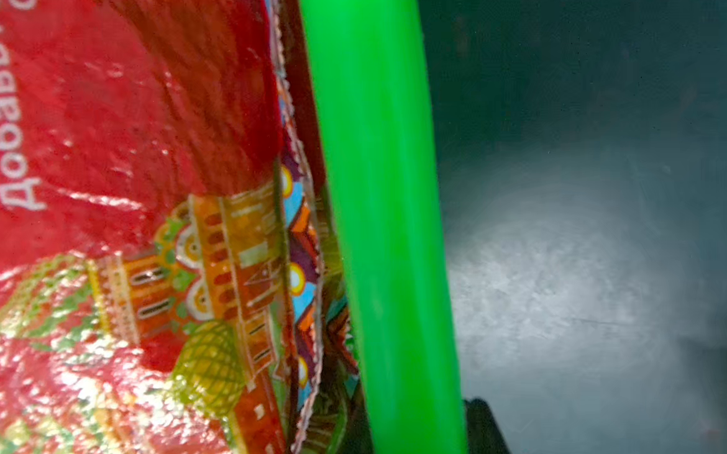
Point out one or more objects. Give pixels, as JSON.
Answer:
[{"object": "basket", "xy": [366, 82]}]

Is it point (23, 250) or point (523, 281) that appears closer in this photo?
point (23, 250)

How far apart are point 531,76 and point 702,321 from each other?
0.355 feet

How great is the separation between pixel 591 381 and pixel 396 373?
0.145m

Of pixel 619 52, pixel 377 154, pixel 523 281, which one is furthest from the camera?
pixel 523 281

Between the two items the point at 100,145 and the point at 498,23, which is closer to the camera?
the point at 100,145

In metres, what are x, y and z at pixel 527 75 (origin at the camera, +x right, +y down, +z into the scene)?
(0.060, -0.051, 0.141)

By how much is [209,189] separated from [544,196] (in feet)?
0.391

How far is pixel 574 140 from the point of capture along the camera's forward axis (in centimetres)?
14.3

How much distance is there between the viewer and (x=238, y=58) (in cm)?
8.9

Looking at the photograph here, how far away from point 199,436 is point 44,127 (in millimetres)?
63

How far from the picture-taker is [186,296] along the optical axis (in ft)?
0.293

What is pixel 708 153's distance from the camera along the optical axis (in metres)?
0.130

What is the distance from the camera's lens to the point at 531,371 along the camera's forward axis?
0.177 metres

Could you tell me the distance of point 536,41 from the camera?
5.39 inches

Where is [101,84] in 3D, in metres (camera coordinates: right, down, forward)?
(-0.048, -0.025, 0.083)

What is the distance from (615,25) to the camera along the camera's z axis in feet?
0.418

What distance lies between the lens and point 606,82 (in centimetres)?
13.4
